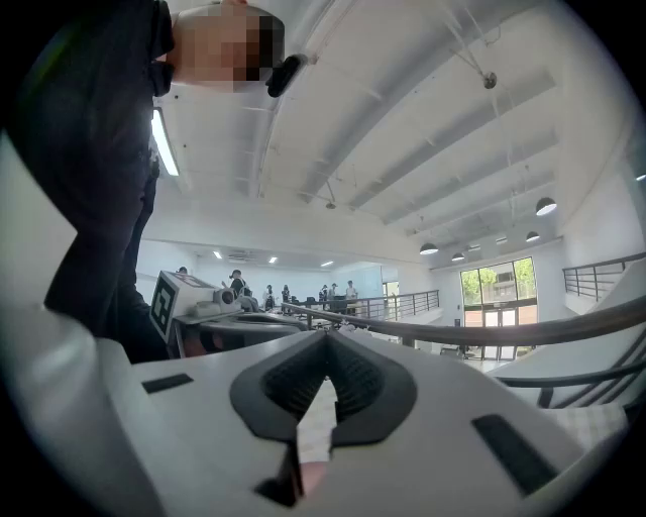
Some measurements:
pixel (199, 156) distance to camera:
2038 millimetres
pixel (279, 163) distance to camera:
2600 millimetres
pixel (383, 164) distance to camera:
2764 millimetres
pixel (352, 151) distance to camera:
2283 millimetres
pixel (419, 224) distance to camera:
4777 millimetres
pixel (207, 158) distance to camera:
2135 millimetres
